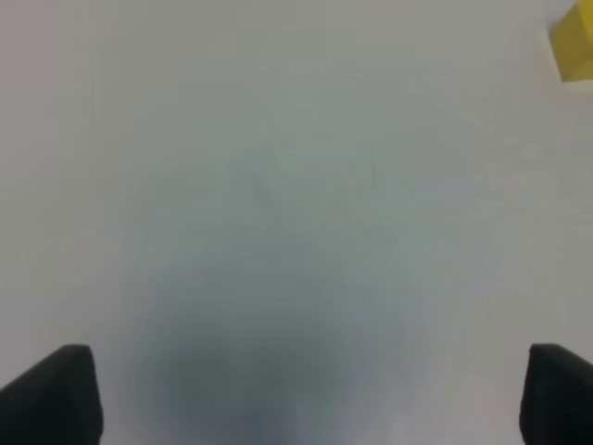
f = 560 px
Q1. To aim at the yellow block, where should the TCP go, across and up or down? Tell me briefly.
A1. Correction is 18cm to the right and 4cm up.

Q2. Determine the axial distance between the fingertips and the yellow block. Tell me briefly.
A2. Roughly 30cm ahead of the tips.

